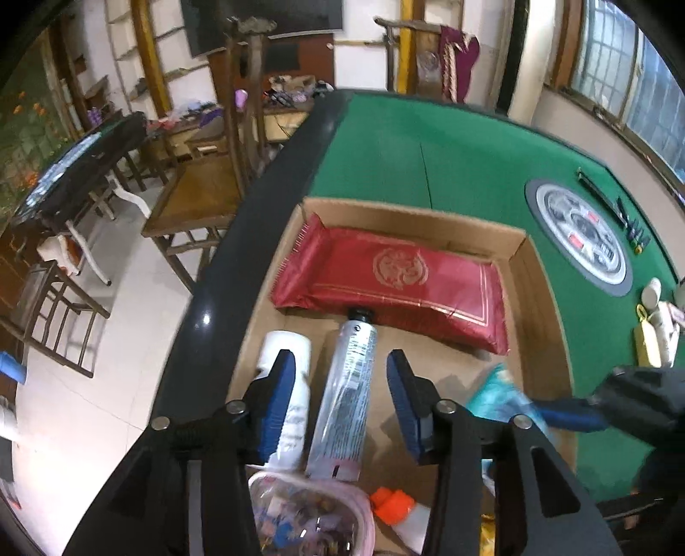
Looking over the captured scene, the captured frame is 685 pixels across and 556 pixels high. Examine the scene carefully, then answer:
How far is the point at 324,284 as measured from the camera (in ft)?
0.571

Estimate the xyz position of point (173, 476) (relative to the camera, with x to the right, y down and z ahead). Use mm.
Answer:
(-45, 50, 46)

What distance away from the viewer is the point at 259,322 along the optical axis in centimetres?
15.2

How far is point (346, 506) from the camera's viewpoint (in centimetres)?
9.3

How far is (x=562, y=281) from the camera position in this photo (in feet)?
0.681

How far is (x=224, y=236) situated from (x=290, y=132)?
5.969 ft

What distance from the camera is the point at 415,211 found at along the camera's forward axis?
0.200m

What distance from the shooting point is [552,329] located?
14.6 centimetres

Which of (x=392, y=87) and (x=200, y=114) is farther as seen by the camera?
(x=200, y=114)

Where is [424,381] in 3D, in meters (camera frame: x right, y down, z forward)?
(0.031, 0.035, 0.092)

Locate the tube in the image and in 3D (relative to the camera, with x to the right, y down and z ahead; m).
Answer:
(343, 397), at (0.001, 0.061, 0.139)

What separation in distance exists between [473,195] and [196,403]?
35.1 cm

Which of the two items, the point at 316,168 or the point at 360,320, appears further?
the point at 316,168

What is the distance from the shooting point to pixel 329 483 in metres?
0.106

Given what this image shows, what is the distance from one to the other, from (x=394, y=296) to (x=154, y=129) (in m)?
2.486

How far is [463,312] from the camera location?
161 millimetres

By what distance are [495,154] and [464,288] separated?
341 mm

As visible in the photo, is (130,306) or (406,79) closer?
(130,306)
